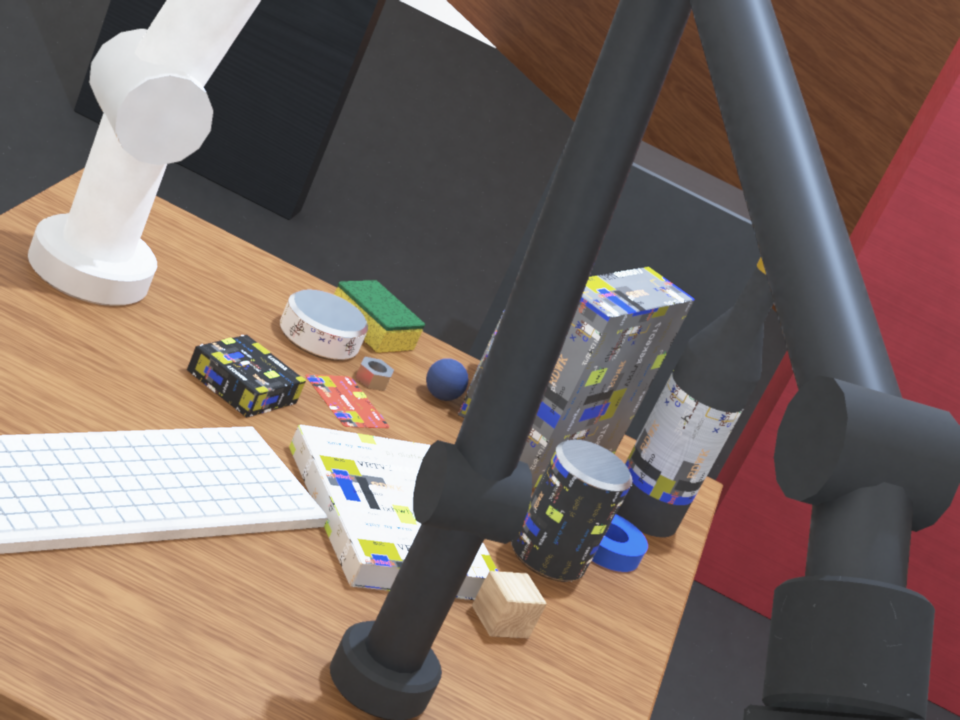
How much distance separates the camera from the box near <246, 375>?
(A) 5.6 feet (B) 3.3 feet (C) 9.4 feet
A
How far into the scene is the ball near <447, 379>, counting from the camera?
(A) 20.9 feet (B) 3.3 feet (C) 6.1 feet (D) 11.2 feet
C
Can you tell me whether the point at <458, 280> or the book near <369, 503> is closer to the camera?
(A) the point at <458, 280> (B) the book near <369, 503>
B
